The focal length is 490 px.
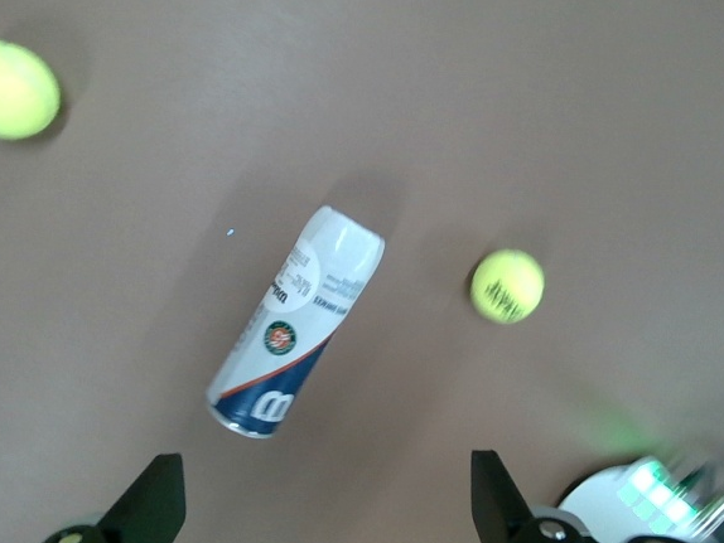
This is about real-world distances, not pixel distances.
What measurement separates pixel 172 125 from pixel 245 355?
0.213 m

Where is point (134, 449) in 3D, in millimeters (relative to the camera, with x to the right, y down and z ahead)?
(-232, 181, 489)

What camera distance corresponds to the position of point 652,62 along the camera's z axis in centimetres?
50.3

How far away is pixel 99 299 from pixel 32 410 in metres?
0.130

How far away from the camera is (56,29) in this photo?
1.296 feet

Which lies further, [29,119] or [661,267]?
[661,267]

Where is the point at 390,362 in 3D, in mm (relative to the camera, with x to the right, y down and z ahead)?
(30, 98, 523)

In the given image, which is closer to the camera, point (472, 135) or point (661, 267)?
point (472, 135)

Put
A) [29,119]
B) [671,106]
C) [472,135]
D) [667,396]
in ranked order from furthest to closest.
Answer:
[667,396] > [671,106] > [472,135] > [29,119]

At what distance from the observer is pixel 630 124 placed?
20.23 inches

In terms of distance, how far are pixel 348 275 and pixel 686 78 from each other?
42.0cm

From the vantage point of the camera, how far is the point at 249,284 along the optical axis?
47.4cm

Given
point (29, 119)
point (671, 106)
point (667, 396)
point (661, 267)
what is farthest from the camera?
point (667, 396)

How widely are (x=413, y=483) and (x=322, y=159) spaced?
15.00 inches

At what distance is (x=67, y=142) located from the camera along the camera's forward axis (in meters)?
0.415

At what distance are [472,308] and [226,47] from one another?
0.348m

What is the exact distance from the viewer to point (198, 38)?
417 mm

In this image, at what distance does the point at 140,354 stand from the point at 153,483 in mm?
378

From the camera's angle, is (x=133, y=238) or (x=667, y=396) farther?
(x=667, y=396)

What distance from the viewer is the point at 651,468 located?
0.619 meters

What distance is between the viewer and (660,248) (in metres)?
0.557

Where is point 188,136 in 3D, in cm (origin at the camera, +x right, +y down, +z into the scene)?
(-15.4, -12.0, 43.3)

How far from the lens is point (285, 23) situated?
42.8 cm
